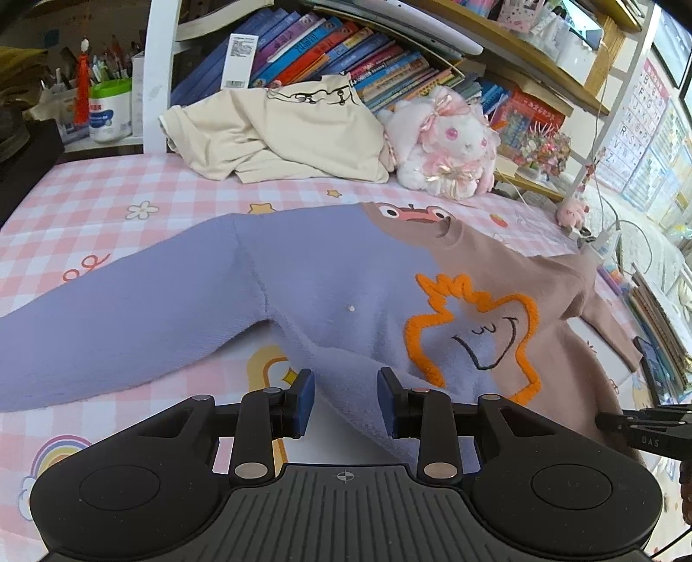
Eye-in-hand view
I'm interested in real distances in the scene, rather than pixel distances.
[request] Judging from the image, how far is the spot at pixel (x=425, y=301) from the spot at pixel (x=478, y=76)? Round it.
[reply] 0.60 meters
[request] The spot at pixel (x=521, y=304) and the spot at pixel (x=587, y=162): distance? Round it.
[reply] 0.66 meters
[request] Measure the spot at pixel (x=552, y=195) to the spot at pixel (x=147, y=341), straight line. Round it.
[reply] 0.89 meters
